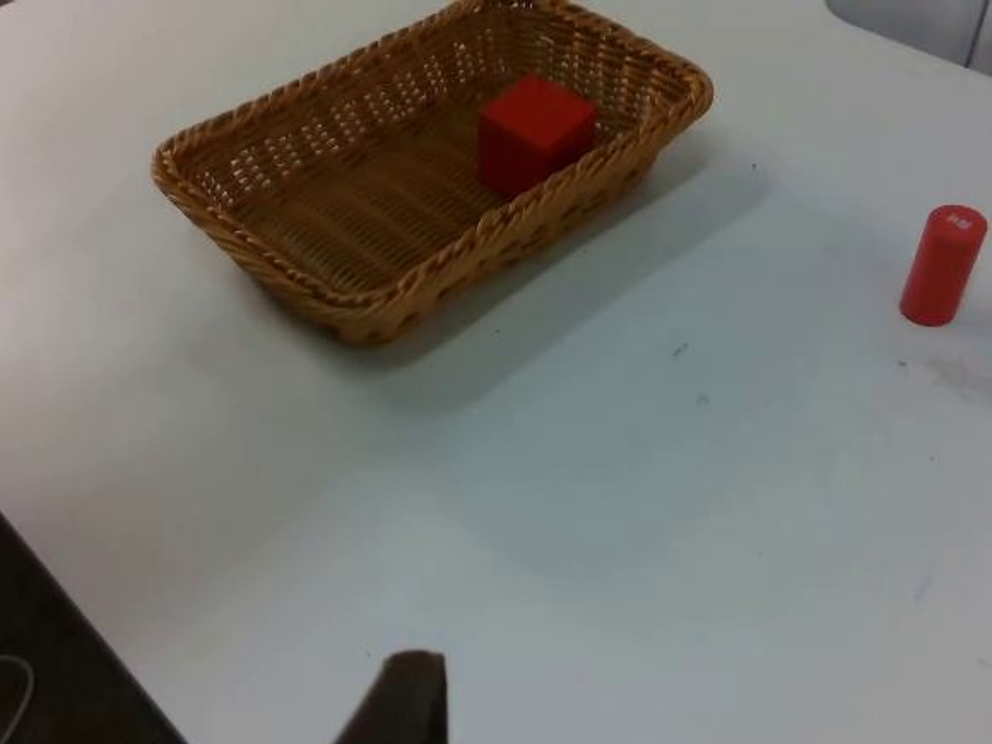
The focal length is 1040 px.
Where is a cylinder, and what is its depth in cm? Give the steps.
Pixel: (944, 264)
Edges: (920, 326), (964, 205)
Size in pixels = sqrt((964 - 920)^2 + (326 - 205)^2) = 129 px
Real size ≈ 6.6 cm
Depth = focal length * real size / size in pixels = 1040 * 6.6 / 129 = 53.2 cm
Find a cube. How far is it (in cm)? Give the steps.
Pixel: (534, 130)
Edges: (478, 164), (584, 97)
Size in pixels = sqrt((584 - 478)^2 + (164 - 97)^2) = 125 px
Real size ≈ 7.2 cm
Depth = focal length * real size / size in pixels = 1040 * 7.2 / 125 = 59.9 cm
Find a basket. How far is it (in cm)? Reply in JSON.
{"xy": [253, 240], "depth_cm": 53.4}
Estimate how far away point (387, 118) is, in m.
0.67
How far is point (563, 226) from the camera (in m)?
0.61
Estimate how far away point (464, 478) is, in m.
0.51
